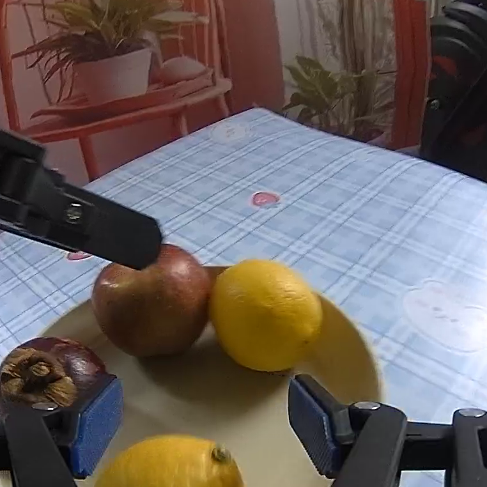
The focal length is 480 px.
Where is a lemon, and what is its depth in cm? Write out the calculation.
Pixel: (264, 310)
Opposite edges: (216, 281), (307, 347)
Size in pixels = √((307 − 216)² + (347 − 281)²) = 112 px
Actual size ≈ 5.6 cm
Depth = focal length × actual size ÷ size in pixels = 480 × 5.6 ÷ 112 = 24.0 cm
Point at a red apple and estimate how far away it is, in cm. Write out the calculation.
Pixel: (154, 310)
Opposite edges: (100, 325), (211, 283)
Size in pixels = √((211 − 100)² + (325 − 283)²) = 119 px
Actual size ≈ 6.2 cm
Depth = focal length × actual size ÷ size in pixels = 480 × 6.2 ÷ 119 = 25.0 cm
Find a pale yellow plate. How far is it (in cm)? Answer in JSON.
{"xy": [197, 391], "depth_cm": 24.5}
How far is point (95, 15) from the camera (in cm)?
73.2
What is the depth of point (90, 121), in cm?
83.6
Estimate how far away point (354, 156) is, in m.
0.46
